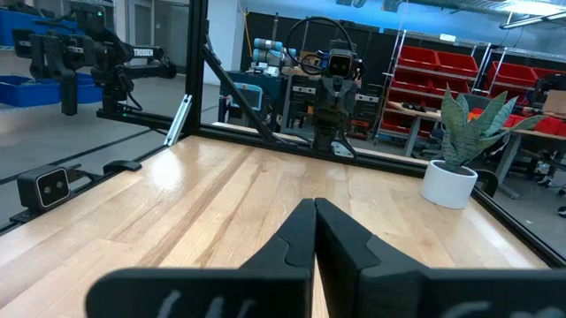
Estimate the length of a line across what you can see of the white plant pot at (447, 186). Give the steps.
Real size ≈ 7.1 cm
Edges: (441, 205), (452, 172)
Size in pixels = √((452 - 441)² + (205 - 172)²) = 35 px
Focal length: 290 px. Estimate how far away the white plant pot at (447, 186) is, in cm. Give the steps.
Depth = focal length · real size / size in pixels = 290 · 7.1 / 35 = 58.8 cm
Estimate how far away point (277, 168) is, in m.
0.642
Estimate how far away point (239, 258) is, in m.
0.347
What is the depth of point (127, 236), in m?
0.351
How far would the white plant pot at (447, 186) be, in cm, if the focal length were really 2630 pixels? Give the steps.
Depth = focal length · real size / size in pixels = 2630 · 7.1 / 35 = 533.5 cm
